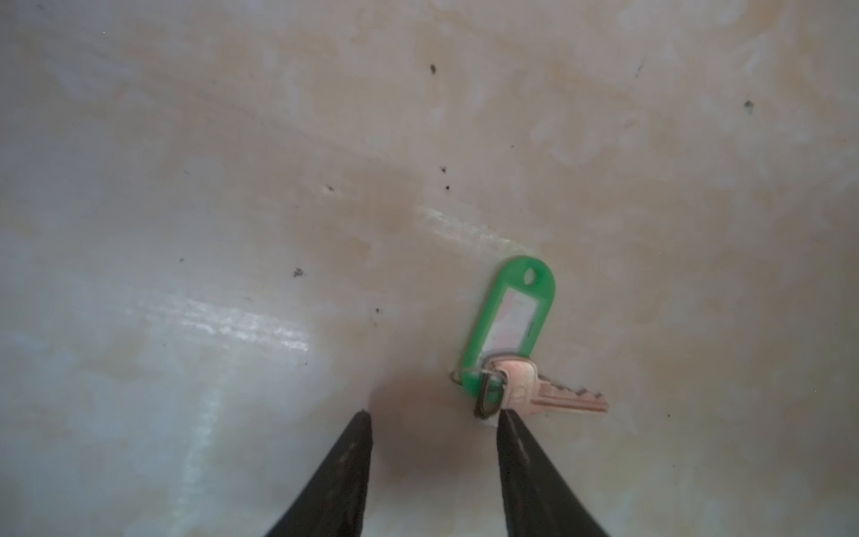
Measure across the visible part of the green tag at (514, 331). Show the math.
True size ≈ 2.2 cm
Endpoints: (479, 316), (535, 340)
Size in the image = sqrt((535 - 479)^2 + (340 - 316)^2) = 61 px
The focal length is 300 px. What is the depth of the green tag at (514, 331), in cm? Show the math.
Distance = focal length * true size / size in the image = 300 * 2.2 / 61 = 10.8 cm
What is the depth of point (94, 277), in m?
0.09
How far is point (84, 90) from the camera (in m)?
0.08
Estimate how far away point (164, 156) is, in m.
0.08
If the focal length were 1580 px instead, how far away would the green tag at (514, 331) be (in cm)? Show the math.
Distance = focal length * true size / size in the image = 1580 * 2.2 / 61 = 57.0 cm
